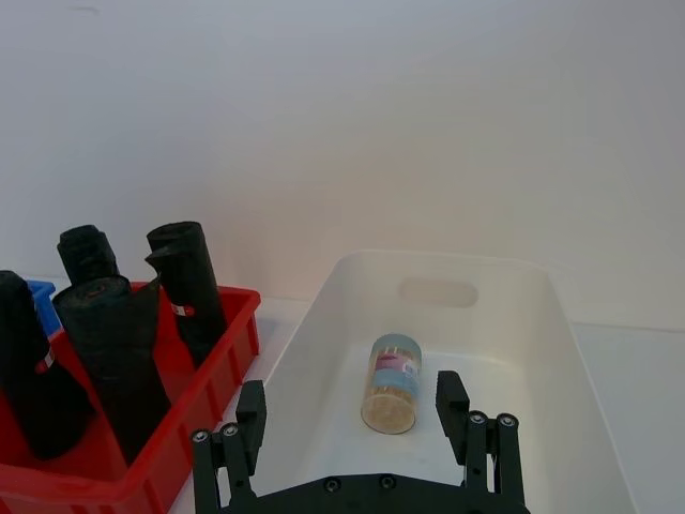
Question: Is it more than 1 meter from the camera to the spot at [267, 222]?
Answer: no

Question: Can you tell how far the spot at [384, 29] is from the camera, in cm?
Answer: 39.6 centimeters

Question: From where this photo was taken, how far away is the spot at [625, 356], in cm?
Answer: 44.4 centimeters

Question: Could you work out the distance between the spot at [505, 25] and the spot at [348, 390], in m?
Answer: 0.365 meters

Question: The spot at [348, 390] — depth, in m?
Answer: 0.407 meters

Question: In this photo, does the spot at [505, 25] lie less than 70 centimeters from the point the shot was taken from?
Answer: yes

